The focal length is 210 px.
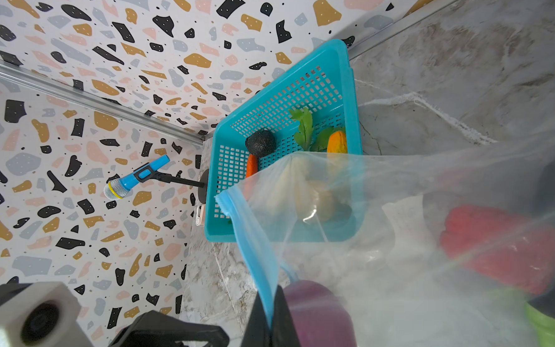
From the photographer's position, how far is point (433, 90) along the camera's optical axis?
0.969 ft

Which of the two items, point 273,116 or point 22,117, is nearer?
point 273,116

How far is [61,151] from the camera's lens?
57.4 cm

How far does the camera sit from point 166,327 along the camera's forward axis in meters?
0.157

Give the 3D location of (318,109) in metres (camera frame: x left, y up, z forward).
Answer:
(-0.078, 0.114, 0.407)

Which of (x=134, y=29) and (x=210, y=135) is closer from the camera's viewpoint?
(x=134, y=29)

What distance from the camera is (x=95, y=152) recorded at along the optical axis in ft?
2.055

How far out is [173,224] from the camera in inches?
29.78

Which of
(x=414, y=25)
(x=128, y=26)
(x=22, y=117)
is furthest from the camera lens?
(x=22, y=117)

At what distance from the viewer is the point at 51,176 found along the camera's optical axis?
0.555 metres

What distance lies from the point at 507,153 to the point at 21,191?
0.947 metres

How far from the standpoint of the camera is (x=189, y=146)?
833 mm

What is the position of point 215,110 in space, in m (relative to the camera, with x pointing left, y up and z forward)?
(0.201, 0.190, 0.669)

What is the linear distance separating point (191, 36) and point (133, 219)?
1.848 ft

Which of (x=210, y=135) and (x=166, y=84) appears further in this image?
(x=210, y=135)

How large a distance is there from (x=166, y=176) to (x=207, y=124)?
0.805 feet

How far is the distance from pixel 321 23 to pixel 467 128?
284 millimetres

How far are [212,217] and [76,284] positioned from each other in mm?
479

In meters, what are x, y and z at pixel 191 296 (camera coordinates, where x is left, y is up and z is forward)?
(0.267, -0.358, 0.635)

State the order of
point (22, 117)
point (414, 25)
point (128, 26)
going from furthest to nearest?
point (22, 117), point (128, 26), point (414, 25)

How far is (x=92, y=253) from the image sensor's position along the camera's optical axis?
0.594m

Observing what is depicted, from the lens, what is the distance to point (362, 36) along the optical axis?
41.0 cm

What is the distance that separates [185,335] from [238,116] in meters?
0.383
